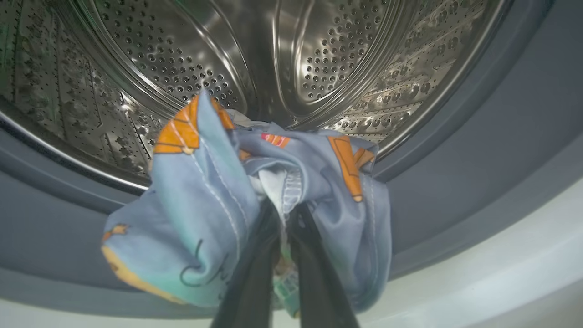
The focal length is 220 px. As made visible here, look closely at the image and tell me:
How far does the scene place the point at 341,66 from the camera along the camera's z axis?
401mm

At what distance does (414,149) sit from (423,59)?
22.5 cm

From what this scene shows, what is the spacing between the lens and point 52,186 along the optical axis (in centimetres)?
12.3

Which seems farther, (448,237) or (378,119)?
(378,119)

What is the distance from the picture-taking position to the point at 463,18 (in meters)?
0.249

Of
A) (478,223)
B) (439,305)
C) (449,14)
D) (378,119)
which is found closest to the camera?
(478,223)

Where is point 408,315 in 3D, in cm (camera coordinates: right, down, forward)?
(7.8, 10.6, 14.5)

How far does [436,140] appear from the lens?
0.140m

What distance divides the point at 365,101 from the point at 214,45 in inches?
10.85

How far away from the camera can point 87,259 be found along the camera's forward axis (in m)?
0.109

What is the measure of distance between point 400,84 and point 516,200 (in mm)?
288

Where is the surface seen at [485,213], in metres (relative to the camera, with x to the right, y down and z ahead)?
(0.089, 0.026, 0.099)

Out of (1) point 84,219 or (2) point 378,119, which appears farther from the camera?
(2) point 378,119

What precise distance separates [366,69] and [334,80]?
0.059 m

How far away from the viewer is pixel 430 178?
0.130 meters

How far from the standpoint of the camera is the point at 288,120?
1.447ft

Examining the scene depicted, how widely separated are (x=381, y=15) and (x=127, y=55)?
16.06 inches

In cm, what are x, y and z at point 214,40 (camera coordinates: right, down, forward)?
(-12.7, -19.5, 36.7)

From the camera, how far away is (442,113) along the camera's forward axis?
0.146 meters

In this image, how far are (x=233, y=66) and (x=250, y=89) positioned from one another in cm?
4.8

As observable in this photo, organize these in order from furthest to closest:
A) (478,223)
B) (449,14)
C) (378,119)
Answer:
(378,119) > (449,14) > (478,223)

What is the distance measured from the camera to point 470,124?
0.124m

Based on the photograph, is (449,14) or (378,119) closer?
(449,14)
